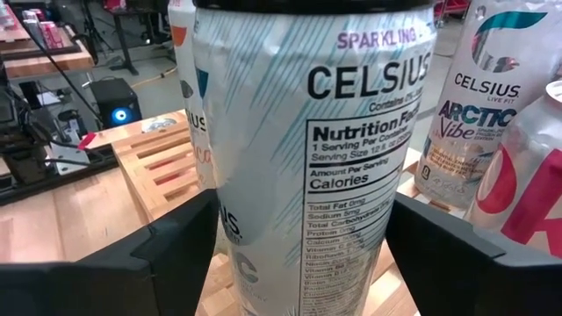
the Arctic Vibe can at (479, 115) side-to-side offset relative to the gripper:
12.0cm right.
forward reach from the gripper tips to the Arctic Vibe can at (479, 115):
8.5cm.
